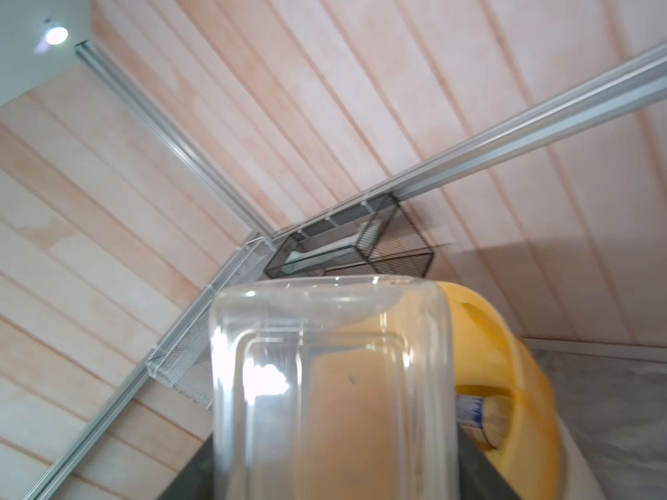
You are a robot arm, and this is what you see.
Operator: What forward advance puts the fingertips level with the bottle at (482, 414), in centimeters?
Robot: Around 18.6 cm forward.
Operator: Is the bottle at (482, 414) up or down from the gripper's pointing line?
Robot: Shift down.
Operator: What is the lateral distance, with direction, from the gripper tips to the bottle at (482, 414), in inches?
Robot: Estimate: 7.6 in to the right.
